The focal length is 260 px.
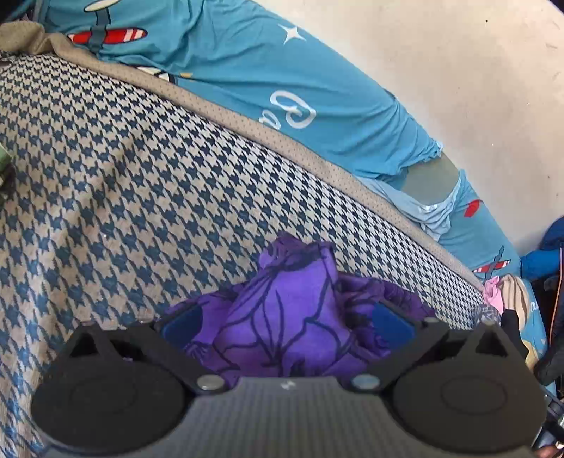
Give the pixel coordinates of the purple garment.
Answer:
(289, 310)

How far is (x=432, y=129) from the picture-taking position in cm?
46.6

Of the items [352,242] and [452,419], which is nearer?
[452,419]

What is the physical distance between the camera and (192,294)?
0.21 m

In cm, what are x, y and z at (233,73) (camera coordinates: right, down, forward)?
(-8.0, -25.1, 32.5)

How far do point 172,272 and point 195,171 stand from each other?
0.12 m

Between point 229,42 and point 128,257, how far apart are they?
0.32 m

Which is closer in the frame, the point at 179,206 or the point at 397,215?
the point at 179,206

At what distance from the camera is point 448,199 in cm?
48.6

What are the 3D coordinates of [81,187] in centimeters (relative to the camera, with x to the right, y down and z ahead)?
(-19.0, -5.0, 18.3)

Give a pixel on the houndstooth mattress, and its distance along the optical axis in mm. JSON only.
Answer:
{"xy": [141, 176], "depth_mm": 234}

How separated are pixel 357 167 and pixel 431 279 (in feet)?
0.86

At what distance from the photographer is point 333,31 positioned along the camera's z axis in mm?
343

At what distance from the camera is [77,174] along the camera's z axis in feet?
0.61

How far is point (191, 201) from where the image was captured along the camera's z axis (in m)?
0.26

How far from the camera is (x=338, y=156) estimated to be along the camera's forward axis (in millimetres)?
423

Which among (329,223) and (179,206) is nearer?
(179,206)

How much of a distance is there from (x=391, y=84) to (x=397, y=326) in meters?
0.48

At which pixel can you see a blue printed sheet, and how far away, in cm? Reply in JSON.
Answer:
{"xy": [247, 70], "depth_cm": 32.6}

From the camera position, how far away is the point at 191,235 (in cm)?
23.9
